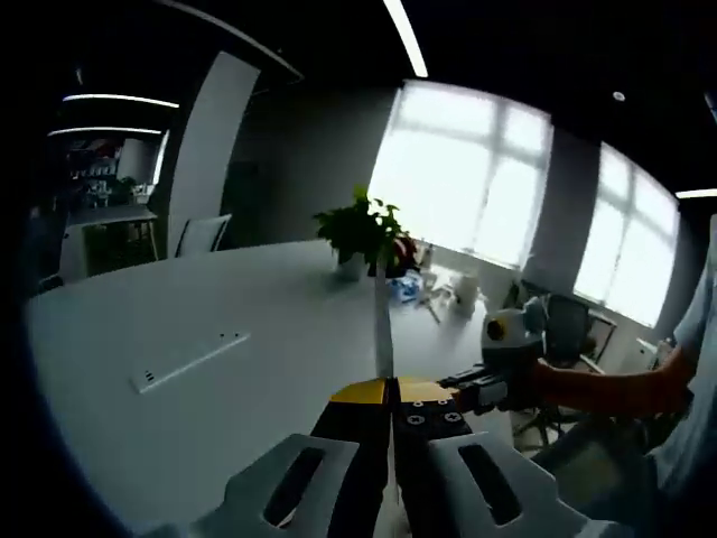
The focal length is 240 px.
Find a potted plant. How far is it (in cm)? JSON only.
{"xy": [362, 230], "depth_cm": 91.6}
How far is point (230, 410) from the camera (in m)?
0.255
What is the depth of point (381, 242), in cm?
92.2
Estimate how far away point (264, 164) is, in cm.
238.6
